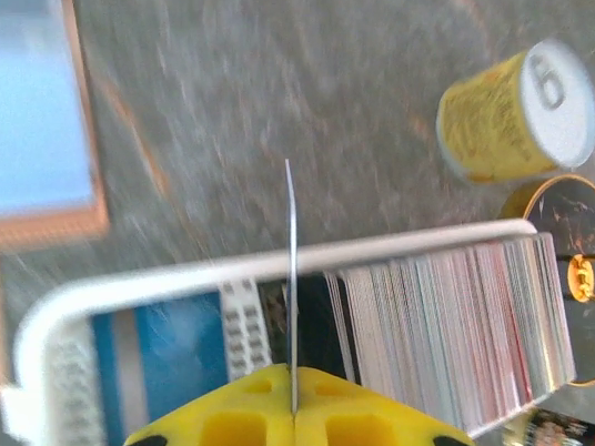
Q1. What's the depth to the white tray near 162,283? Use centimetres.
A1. 15.3 centimetres

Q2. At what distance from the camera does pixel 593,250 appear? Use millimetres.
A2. 331 millimetres

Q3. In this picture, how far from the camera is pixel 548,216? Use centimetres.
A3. 30.6 centimetres

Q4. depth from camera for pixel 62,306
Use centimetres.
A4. 13.7 centimetres

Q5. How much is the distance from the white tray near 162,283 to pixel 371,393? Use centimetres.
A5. 9.8 centimetres

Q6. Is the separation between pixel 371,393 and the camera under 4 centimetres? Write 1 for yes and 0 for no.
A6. 0

